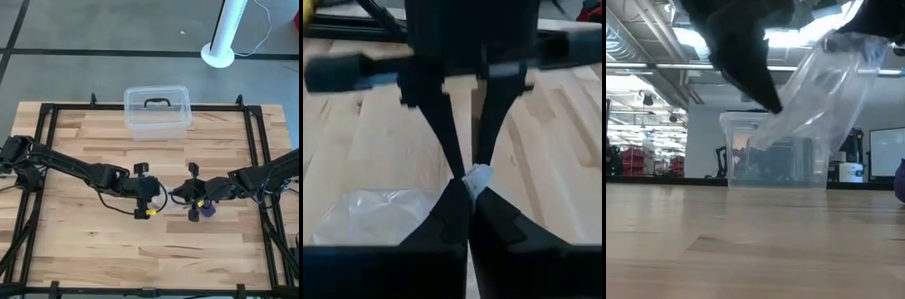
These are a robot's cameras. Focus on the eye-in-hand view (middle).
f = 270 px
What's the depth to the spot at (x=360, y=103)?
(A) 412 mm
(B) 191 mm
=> (A)
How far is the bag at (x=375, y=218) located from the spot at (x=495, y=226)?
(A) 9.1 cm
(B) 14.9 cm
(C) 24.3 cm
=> (C)
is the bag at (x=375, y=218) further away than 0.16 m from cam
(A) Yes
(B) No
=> (A)
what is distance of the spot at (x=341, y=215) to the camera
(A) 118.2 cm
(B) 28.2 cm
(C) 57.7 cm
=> (B)
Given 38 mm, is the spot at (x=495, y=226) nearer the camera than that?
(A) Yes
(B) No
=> (B)
